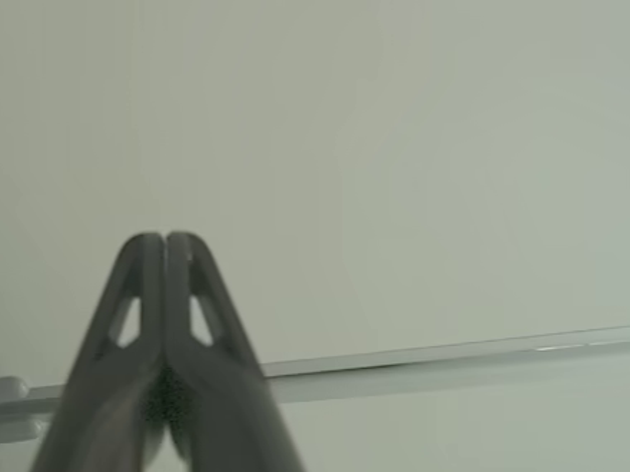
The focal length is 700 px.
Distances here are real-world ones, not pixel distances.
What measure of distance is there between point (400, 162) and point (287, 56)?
177 millimetres

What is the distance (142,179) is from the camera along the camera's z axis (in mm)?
747

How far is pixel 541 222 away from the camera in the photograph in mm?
853

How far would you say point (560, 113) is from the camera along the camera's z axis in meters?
0.774

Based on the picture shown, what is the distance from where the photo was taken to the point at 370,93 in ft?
2.391

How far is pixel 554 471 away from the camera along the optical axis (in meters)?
1.093

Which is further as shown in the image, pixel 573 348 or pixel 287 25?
pixel 573 348

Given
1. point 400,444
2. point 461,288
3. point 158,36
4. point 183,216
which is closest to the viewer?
point 158,36

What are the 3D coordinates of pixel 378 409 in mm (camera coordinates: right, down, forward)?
(83, 234, 991)

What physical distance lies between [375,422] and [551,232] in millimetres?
351

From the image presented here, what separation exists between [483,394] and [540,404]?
80mm

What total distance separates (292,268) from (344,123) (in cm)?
19.6

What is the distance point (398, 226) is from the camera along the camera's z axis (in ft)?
2.733

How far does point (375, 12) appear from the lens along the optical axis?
0.680 meters

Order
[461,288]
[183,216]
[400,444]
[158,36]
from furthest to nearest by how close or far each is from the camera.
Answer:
[400,444] → [461,288] → [183,216] → [158,36]

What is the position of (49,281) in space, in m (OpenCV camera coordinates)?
(-0.319, 0.055, 0.809)

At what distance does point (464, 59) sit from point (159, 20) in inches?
11.91

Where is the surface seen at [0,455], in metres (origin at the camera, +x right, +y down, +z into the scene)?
(-0.458, 0.326, 0.979)

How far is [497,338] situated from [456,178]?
10.20 inches

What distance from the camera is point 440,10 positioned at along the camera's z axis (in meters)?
0.689

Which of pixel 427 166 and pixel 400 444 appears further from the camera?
pixel 400 444

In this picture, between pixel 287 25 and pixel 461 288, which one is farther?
pixel 461 288

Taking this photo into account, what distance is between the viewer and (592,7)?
711 mm
